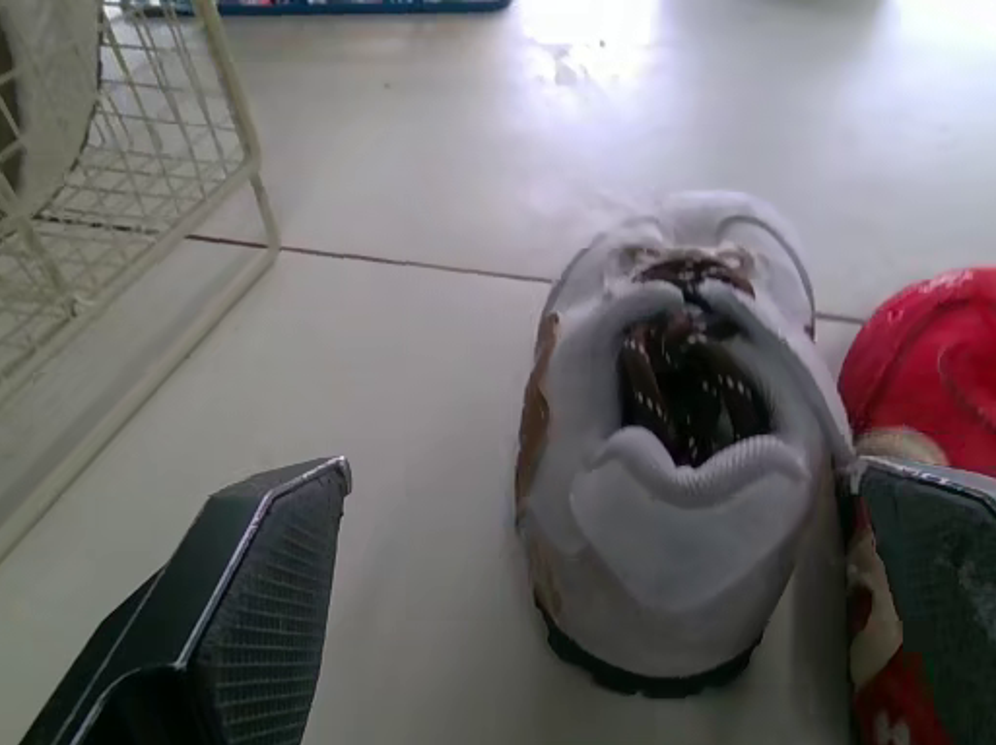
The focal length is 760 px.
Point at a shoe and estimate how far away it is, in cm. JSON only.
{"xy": [682, 418], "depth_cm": 12.1}
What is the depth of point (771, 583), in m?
0.12
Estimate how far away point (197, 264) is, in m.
0.28
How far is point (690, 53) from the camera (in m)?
0.40
